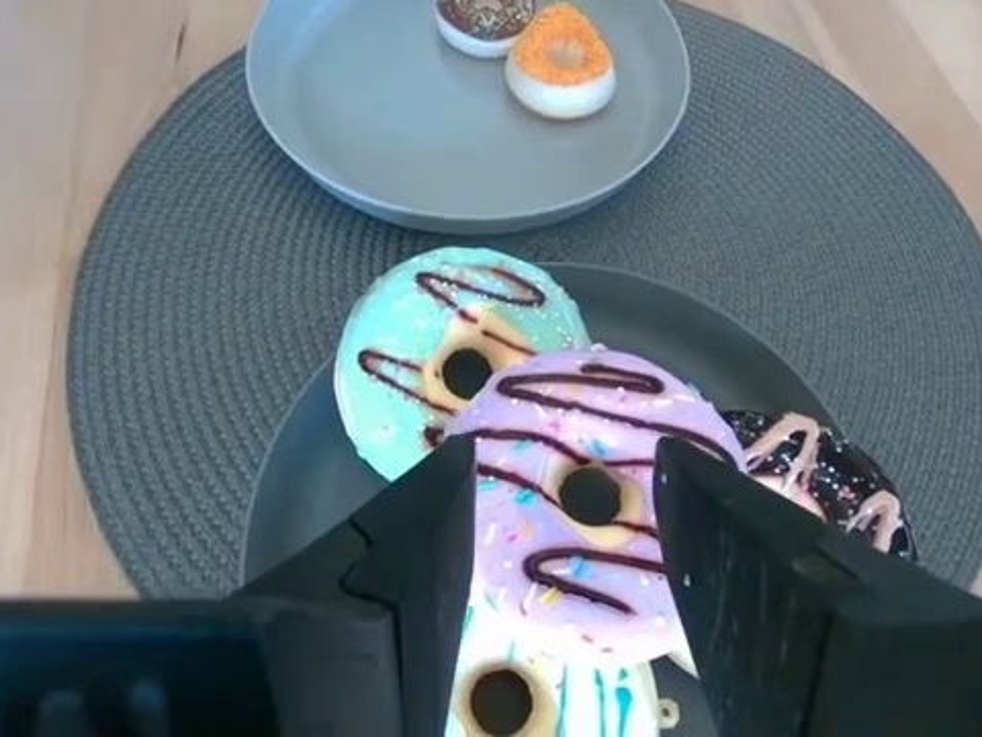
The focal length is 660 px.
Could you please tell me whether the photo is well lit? Yes, the scene is brightly lit, though the image looks a little soft.
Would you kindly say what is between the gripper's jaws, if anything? A purple donut with dark drizzle is between the jaws, though I can't be sure it is being gripped.
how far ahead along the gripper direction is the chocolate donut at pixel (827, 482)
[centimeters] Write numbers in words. Seven centimetres
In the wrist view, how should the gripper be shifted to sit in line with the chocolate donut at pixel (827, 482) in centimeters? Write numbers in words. Eight centimetres right, four centimetres down
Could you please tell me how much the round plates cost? Sorry, I can't tell from the photo.
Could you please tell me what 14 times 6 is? It is 84.
